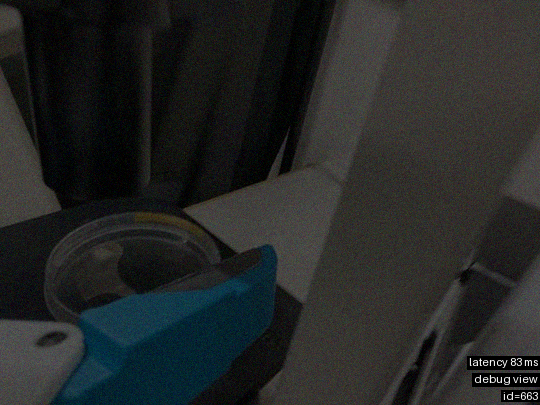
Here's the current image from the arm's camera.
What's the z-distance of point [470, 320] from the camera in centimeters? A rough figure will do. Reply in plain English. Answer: 36cm.
